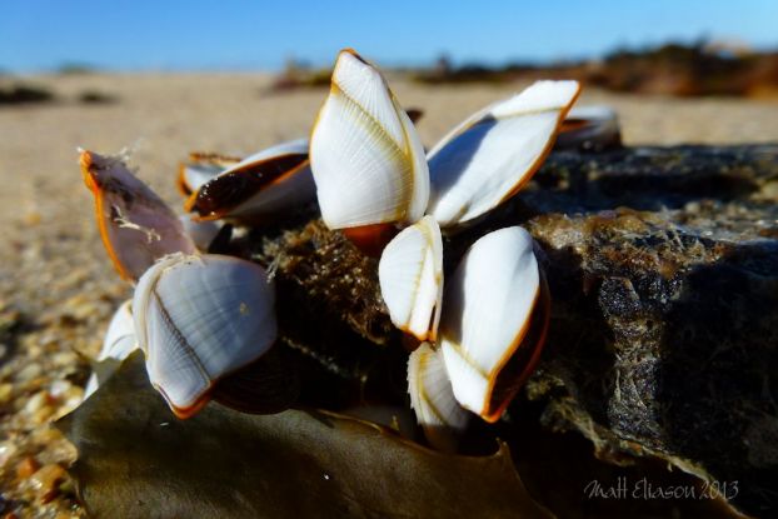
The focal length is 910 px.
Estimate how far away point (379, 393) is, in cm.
17.2
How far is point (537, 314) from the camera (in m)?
0.139
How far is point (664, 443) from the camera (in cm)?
14.9
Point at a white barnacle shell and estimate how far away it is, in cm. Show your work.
Position in the image: (494, 322)
Edges: (479, 414), (507, 229)
Size in the image = √((507 - 479)² + (414 - 229)²) = 187 px
True size ≈ 2.9 cm
Depth = focal length × true size / size in the image = 910 × 2.9 / 187 = 14.1 cm
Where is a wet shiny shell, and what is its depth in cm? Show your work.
Position in the image: (202, 323)
Edges: (160, 392), (240, 259)
Size in the image = √((240 - 160)² + (392 - 259)²) = 155 px
True size ≈ 2.5 cm
Depth = focal length × true size / size in the image = 910 × 2.5 / 155 = 14.7 cm
